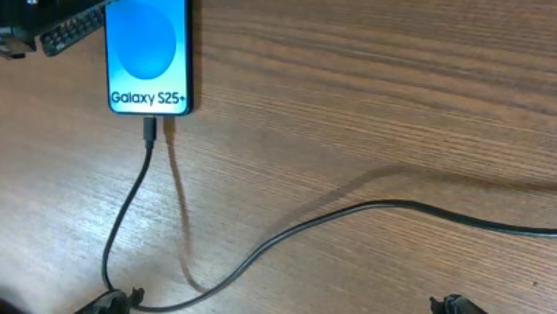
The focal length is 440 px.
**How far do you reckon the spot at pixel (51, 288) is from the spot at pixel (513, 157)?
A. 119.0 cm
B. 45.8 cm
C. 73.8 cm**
B.

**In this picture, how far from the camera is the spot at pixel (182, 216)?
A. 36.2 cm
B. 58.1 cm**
A.

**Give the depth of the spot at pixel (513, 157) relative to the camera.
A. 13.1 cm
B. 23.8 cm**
B.

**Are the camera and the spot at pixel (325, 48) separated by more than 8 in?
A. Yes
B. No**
A.

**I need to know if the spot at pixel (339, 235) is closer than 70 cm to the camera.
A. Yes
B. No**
A.

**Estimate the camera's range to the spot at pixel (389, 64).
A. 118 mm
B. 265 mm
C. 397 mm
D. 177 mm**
B.

